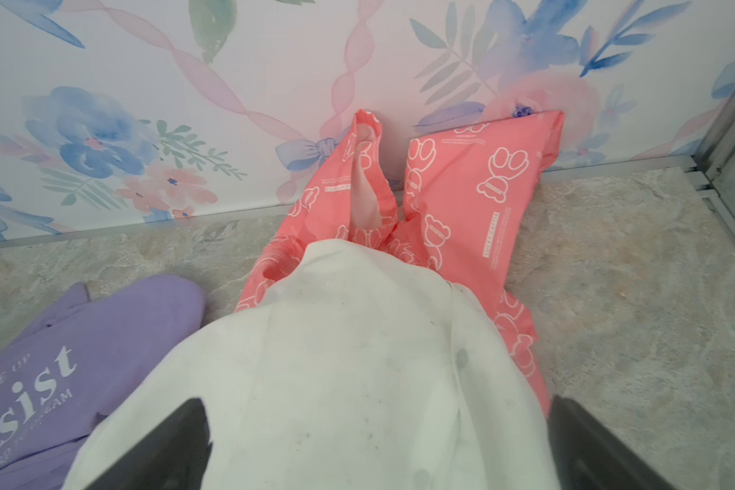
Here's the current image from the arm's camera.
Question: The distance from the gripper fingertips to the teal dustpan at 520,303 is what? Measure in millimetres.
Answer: This image doesn't seem to have a teal dustpan in it.

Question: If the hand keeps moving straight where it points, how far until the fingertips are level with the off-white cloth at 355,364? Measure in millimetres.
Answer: About 109 millimeters, forward only.

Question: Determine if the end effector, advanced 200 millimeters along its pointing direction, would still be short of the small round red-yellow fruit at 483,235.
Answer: I can't find the small round red-yellow fruit in this picture.

